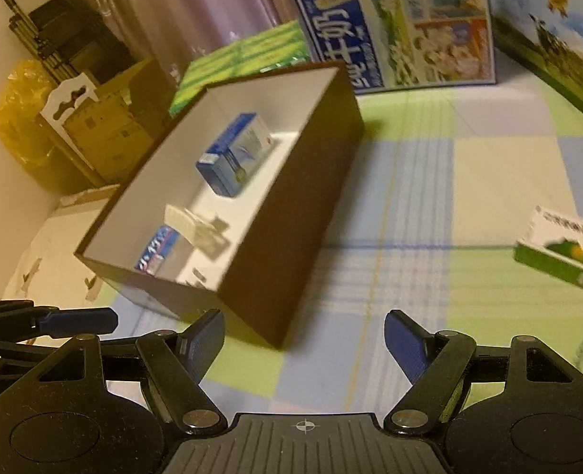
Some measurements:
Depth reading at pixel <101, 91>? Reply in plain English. Looking through the camera, pixel <101, 91> is about 1.331 m away.
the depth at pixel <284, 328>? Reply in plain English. Along the camera's viewing axis, pixel <284, 328> is 0.346 m out.
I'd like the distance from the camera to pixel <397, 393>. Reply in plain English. Seen from the camera, pixel <397, 393> lies at a depth of 0.272 m.
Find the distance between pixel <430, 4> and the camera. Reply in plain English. Measured from the camera, pixel <430, 4> is 0.395 m away.
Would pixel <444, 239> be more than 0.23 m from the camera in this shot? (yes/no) yes
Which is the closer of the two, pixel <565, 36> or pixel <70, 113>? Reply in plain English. Between pixel <565, 36> and pixel <70, 113>, the lens is nearest to pixel <565, 36>.
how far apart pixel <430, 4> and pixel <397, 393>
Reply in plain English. Between pixel <430, 4> and pixel <397, 393>, the distance is 0.486 m.
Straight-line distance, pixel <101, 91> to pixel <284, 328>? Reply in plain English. The 3D distance between pixel <101, 91> and pixel <284, 328> comes to 1.490 m.
